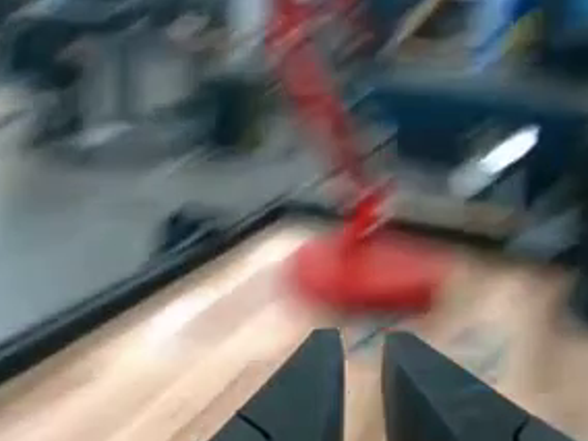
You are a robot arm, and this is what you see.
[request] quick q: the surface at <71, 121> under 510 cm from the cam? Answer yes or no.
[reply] yes
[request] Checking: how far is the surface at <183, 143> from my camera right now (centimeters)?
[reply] 378.9 cm
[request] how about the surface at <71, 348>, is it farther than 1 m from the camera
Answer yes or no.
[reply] no
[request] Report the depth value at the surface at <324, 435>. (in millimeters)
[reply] 68 mm
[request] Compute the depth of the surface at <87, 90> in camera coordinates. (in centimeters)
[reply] 368.2 cm
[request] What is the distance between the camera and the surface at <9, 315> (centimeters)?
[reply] 199.4 cm
